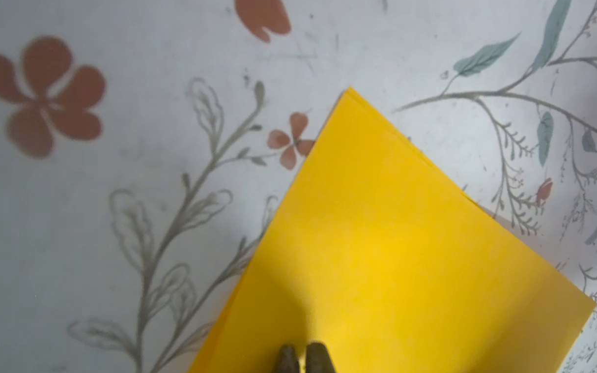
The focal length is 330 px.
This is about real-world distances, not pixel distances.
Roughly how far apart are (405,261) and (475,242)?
0.037m

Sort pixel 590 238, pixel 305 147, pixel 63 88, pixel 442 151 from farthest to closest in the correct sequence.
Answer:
pixel 590 238 > pixel 442 151 > pixel 305 147 > pixel 63 88

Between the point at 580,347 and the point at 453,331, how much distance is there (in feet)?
0.665

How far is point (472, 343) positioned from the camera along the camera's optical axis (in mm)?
152

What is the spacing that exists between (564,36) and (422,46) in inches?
2.71

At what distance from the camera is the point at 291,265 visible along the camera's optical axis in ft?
0.290

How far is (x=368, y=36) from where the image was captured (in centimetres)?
7.6

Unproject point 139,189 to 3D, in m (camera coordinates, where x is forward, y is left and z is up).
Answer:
(0.064, 0.030, 0.000)

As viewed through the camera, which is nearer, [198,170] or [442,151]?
[198,170]

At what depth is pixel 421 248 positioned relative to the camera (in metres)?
0.111

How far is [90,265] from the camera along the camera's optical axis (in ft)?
0.214

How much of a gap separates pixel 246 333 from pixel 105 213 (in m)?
0.046

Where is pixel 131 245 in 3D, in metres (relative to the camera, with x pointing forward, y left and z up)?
(0.068, 0.033, -0.011)

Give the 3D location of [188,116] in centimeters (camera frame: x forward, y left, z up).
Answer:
(6.4, 2.1, 1.3)

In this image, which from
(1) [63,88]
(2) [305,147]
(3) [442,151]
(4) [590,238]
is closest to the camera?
(1) [63,88]

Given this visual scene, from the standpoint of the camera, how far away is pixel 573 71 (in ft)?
0.400

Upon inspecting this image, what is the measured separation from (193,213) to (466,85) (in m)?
0.084

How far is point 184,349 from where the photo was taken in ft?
0.269

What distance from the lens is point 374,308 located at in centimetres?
11.0

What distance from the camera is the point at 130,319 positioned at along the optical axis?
0.239ft

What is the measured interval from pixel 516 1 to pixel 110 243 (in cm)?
12.2

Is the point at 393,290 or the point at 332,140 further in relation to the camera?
the point at 393,290
